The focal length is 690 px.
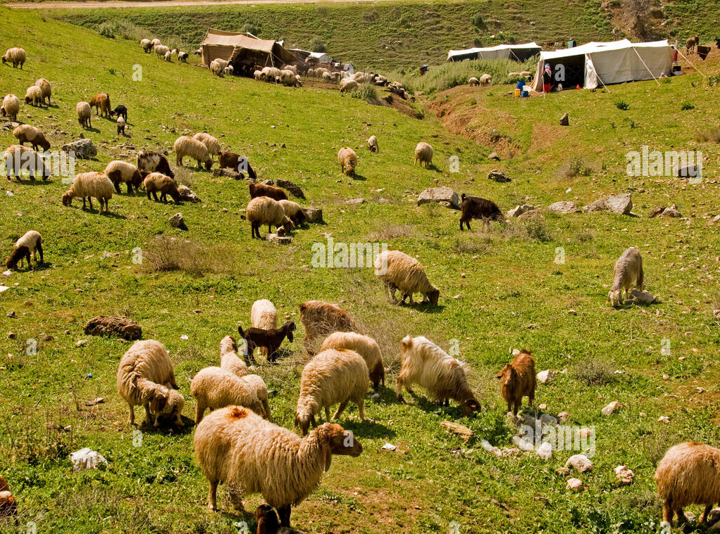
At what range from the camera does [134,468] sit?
8005mm

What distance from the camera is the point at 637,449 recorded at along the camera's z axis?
9.50 meters

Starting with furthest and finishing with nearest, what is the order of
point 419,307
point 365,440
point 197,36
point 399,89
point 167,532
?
point 197,36
point 399,89
point 419,307
point 365,440
point 167,532

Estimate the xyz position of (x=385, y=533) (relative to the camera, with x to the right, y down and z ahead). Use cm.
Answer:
(26, 280, 711)

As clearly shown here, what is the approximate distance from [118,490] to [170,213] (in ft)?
45.5

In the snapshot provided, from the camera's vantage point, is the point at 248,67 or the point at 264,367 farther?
the point at 248,67

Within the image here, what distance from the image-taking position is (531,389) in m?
10.9

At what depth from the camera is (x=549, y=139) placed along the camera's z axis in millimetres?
33231

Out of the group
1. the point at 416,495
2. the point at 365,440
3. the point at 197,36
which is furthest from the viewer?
the point at 197,36

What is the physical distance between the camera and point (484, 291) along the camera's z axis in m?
16.8

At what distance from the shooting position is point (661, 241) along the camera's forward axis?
19.7 m

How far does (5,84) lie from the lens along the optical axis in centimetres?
2891

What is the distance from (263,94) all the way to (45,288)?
25.3 metres

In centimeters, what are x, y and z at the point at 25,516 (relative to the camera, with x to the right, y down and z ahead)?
(-334, 248, 672)

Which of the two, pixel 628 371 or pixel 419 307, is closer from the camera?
pixel 628 371

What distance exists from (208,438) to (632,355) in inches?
343

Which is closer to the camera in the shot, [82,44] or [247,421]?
[247,421]

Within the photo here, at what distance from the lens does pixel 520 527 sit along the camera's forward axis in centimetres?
771

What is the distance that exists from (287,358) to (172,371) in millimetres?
2210

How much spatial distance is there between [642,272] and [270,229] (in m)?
10.4

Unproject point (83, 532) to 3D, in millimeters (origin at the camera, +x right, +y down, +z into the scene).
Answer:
(-2658, 2553, 6487)

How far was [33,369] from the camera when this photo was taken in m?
11.1

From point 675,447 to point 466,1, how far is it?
236 ft
